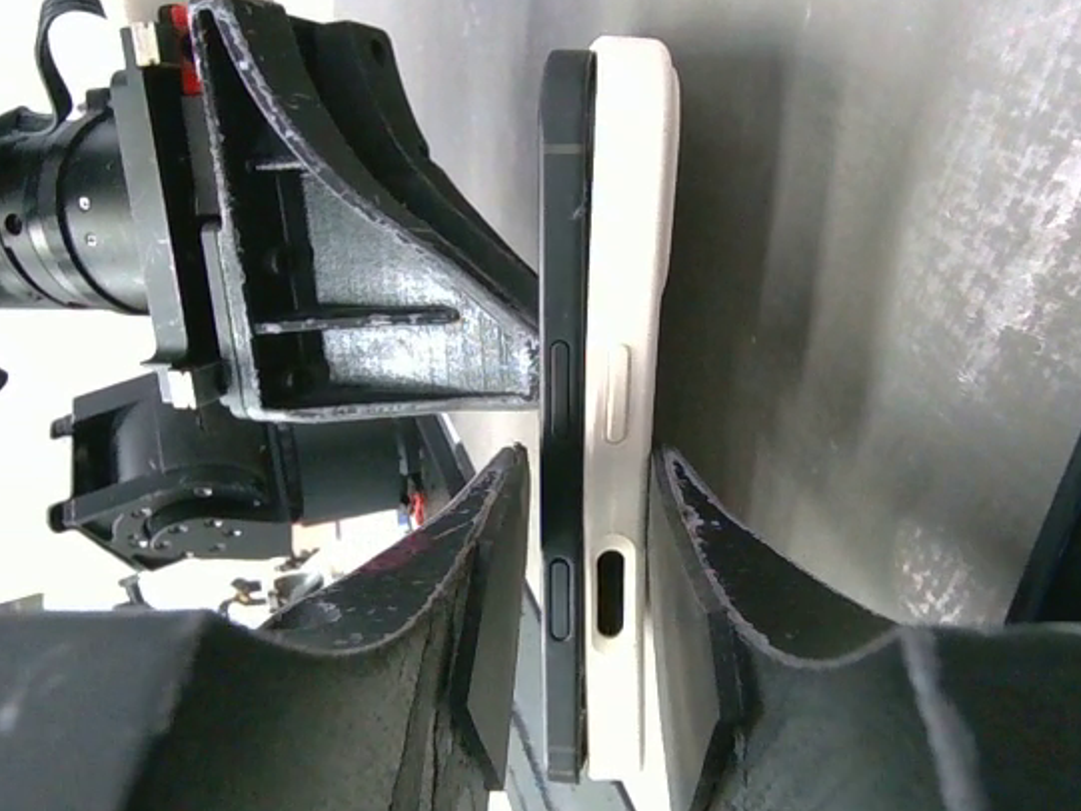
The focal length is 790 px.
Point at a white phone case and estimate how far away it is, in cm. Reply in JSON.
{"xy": [636, 98], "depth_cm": 12.2}
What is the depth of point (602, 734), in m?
0.150
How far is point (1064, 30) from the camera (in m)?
0.093
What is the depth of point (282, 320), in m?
0.189
